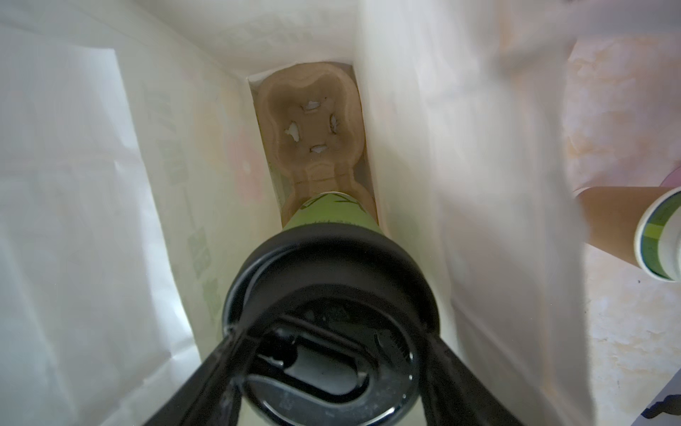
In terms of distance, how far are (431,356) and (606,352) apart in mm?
483

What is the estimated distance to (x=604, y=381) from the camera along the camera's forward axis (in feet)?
1.157

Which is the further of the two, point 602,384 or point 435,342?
point 602,384

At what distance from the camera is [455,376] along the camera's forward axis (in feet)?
0.206

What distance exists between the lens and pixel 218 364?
6.4 cm

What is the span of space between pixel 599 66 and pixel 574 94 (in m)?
0.038

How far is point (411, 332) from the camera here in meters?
0.077

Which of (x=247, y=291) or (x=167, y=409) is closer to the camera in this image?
(x=167, y=409)

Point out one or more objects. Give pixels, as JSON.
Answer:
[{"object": "held cup", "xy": [328, 217]}]

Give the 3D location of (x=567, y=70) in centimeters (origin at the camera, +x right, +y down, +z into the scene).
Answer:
(28.1, -14.5, 28.2)

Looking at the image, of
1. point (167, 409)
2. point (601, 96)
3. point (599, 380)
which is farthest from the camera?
point (599, 380)

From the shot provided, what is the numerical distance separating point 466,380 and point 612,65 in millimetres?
416

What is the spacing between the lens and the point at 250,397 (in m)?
0.081

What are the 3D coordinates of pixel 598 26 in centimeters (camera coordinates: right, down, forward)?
(30.7, -18.8, 27.3)

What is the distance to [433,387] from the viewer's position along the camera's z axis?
65mm

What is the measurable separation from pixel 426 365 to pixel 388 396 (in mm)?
20

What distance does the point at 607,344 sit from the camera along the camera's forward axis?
34.2cm

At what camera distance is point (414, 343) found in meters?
0.078
